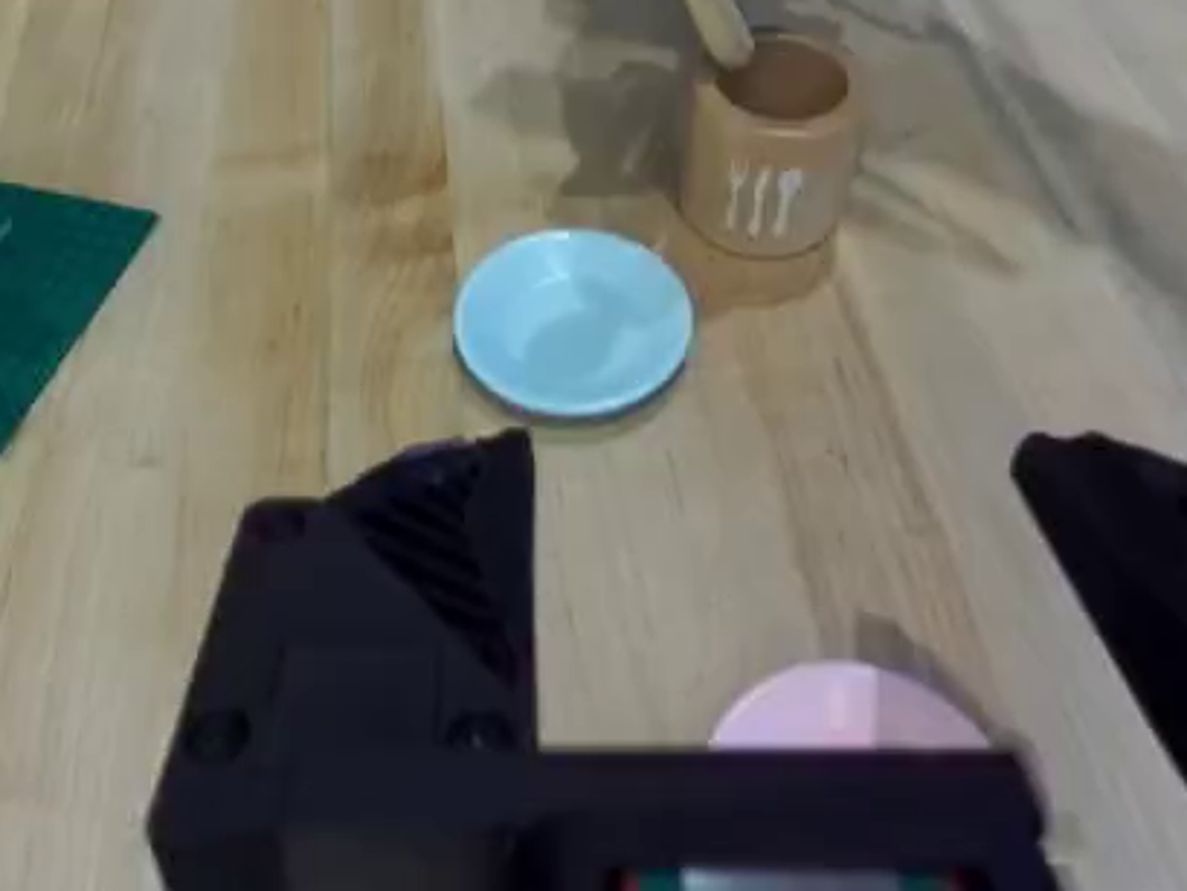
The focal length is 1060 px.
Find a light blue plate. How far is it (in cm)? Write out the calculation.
Pixel: (576, 309)
Endpoints: (454, 323), (692, 323)
Apparent span = 692 − 454 = 238 px
Physical span ≈ 7.9 cm
Depth = focal length × physical span ÷ apparent span = 1060 × 7.9 ÷ 238 = 35.2 cm
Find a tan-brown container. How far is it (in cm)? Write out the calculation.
Pixel: (793, 178)
Endpoints: (755, 253), (792, 35)
Apparent span = √((792 − 755)² + (253 − 35)²) = 221 px
Physical span ≈ 7.6 cm
Depth = focal length × physical span ÷ apparent span = 1060 × 7.6 ÷ 221 = 36.5 cm
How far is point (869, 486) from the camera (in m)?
0.324
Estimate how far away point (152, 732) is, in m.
0.284
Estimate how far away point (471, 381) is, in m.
0.351
